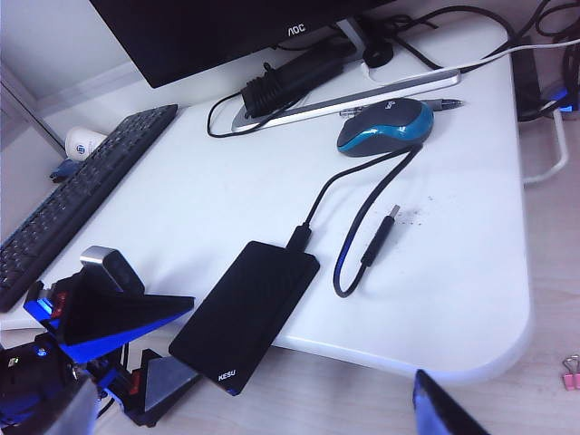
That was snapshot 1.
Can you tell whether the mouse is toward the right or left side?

right

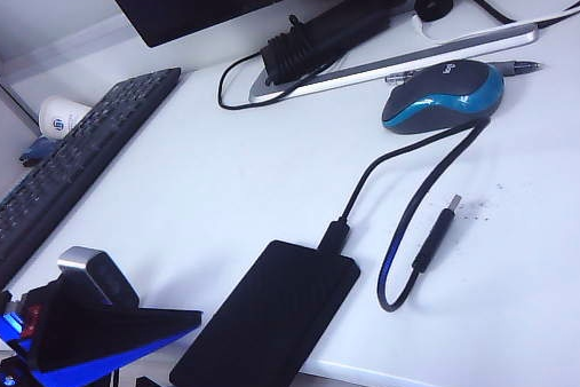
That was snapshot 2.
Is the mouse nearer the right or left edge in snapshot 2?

right

